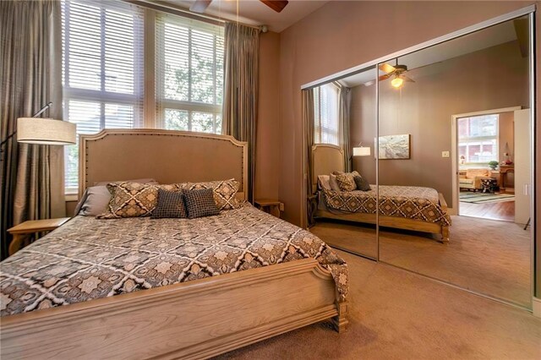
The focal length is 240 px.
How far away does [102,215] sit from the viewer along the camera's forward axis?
8.01ft

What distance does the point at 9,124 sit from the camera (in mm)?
2691

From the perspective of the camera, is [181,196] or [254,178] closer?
[181,196]

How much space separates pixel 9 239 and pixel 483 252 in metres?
5.24

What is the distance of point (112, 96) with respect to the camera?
10.6 feet

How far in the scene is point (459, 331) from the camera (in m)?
1.62

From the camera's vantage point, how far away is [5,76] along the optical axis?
2641 millimetres

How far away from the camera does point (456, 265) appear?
262cm

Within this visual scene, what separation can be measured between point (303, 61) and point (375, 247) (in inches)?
116

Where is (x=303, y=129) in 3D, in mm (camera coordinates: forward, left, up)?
(3895, -531, 800)

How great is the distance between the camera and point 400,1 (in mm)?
2568

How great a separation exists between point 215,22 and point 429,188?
3.85 meters

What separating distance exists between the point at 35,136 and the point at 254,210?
224cm

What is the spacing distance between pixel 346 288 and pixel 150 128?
3156mm

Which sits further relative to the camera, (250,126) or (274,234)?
(250,126)

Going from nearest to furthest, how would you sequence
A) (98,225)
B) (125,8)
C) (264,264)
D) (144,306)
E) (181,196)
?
1. (144,306)
2. (264,264)
3. (98,225)
4. (181,196)
5. (125,8)

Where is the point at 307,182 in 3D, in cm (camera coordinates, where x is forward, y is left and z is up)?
(389, -58, -5)

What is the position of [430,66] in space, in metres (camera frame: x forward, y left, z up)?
(2.70, -1.77, 1.25)

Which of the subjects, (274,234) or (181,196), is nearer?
(274,234)

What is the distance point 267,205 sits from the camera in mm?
3859

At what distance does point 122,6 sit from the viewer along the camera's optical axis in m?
3.24

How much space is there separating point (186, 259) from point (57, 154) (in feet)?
8.74

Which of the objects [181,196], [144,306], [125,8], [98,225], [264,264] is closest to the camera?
[144,306]
